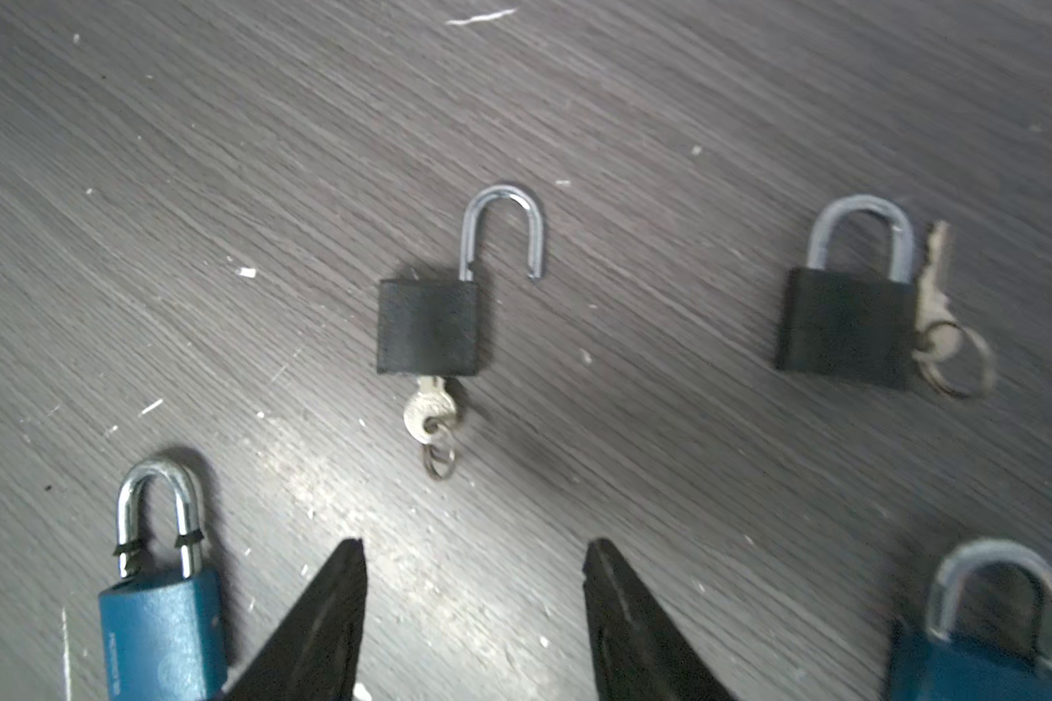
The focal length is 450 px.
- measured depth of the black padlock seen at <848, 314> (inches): 4.9
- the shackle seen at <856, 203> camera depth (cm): 12.9
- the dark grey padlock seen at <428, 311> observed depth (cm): 13.9
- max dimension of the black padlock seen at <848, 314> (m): 0.049
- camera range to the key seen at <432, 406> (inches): 5.6
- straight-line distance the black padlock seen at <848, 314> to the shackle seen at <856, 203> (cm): 3.0
